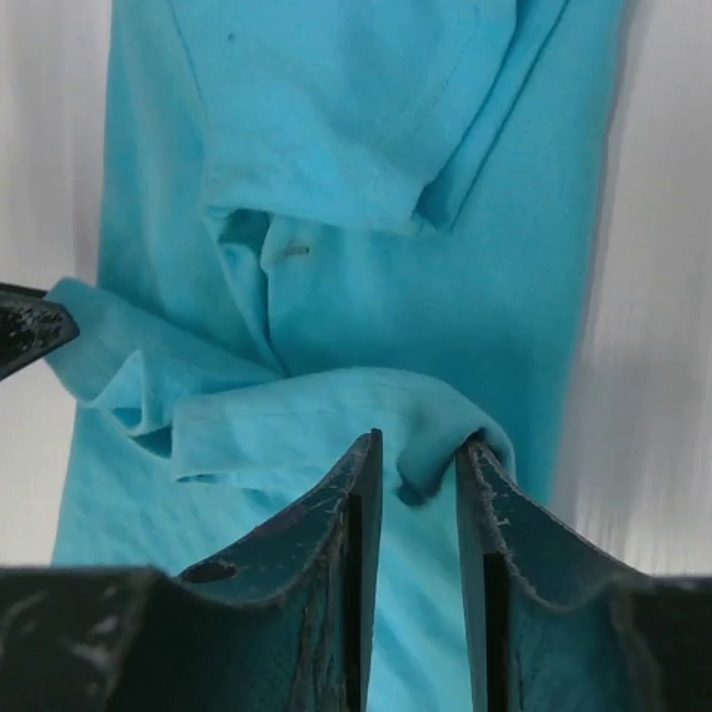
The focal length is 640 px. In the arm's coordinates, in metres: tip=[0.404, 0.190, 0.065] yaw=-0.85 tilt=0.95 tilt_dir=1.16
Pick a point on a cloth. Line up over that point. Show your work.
Cloth: pixel (355, 140)
Going straight down, the gripper lands at: (429, 445)
Gap right in the picture ≈ -0.034 m
Gap up in the picture ≈ 0.081 m
Picture right, in the arm's axes = (cos(yaw), sin(yaw)) = (cos(-0.85), sin(-0.85)) = (0.660, -0.751)
Picture up, in the arm's axes = (-sin(yaw), cos(yaw)) = (0.751, 0.660)
Move = gap right × picture right + gap up × picture up = -0.034 × (0.660, -0.751) + 0.081 × (0.751, 0.660) = (0.038, 0.079) m
Goal = tip + move = (0.404, 0.190) + (0.038, 0.079) = (0.442, 0.269) m
Distance to move = √(0.038² + 0.079²) = 0.088 m
Lined up before the move (within 0.02 m)? 0.088 ≥ 0.02, so no
